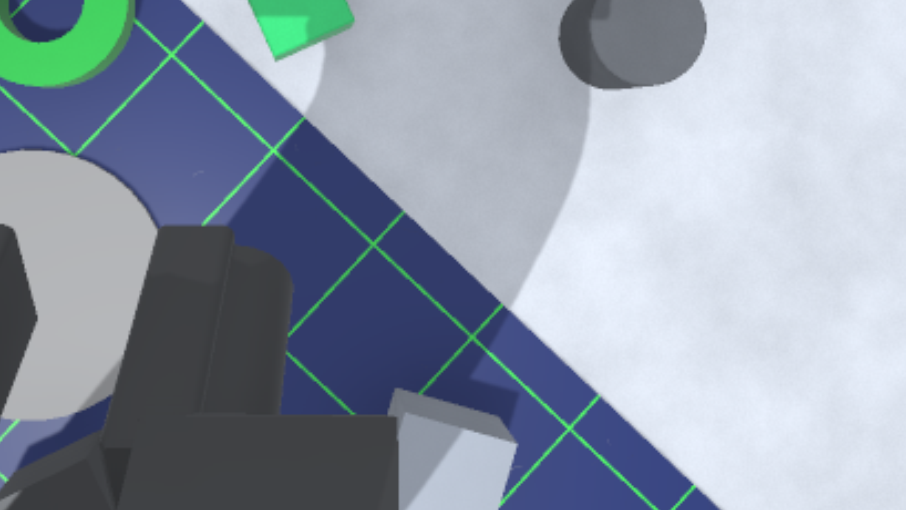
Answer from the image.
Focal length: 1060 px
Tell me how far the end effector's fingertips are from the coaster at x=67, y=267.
I estimate 30.0 centimetres.
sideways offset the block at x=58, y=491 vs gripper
Around 8.1 centimetres to the left.
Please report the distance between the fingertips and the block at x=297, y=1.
Roughly 27.3 centimetres.
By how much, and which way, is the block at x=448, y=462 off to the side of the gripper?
Roughly 5.5 centimetres to the right.
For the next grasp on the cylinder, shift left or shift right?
Hmm, right.
